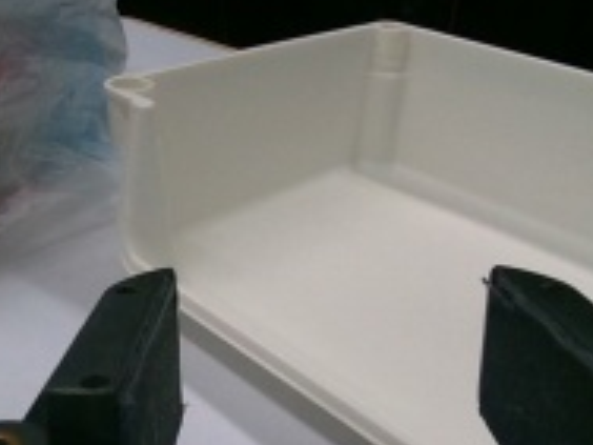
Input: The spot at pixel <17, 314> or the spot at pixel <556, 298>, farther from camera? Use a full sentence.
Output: Between the spot at pixel <17, 314> and the spot at pixel <556, 298>, the greater distance from the camera belongs to the spot at pixel <17, 314>.
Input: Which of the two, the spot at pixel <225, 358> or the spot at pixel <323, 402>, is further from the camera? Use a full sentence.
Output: Comparing the spot at pixel <225, 358> with the spot at pixel <323, 402>, the object at greater depth is the spot at pixel <225, 358>.
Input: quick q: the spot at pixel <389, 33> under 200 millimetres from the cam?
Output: No
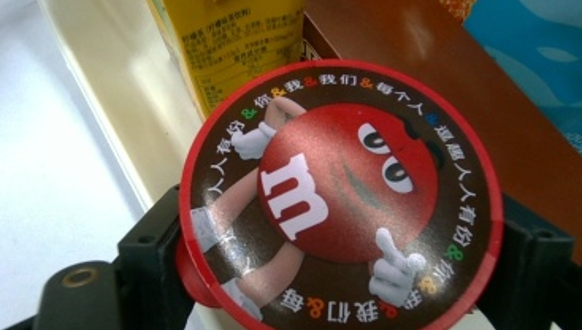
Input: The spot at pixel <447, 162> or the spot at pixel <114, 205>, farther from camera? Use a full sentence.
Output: Between the spot at pixel <447, 162> and the spot at pixel <114, 205>, the greater distance from the camera belongs to the spot at pixel <114, 205>.
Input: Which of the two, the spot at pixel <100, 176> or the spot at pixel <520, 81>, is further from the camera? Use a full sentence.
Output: Comparing the spot at pixel <100, 176> with the spot at pixel <520, 81>, the object at greater depth is the spot at pixel <100, 176>.
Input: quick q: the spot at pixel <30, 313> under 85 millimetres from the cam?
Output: No
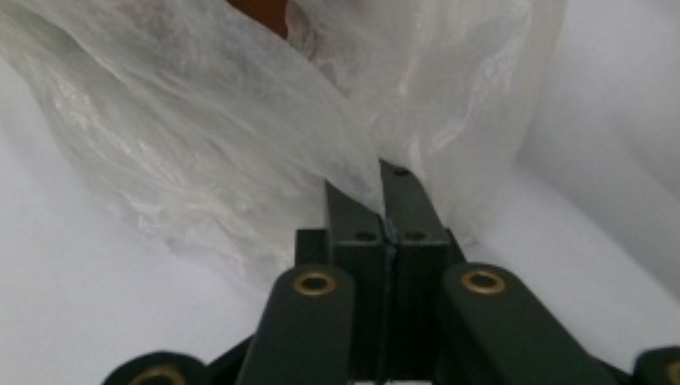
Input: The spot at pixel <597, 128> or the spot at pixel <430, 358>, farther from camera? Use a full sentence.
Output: Between the spot at pixel <597, 128> and the spot at pixel <430, 358>, the greater distance from the camera belongs to the spot at pixel <597, 128>.
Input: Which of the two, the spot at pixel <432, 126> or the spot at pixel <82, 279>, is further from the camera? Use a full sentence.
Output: Comparing the spot at pixel <432, 126> with the spot at pixel <82, 279>, the object at greater depth is the spot at pixel <82, 279>.
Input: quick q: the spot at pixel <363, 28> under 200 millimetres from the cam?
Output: Yes
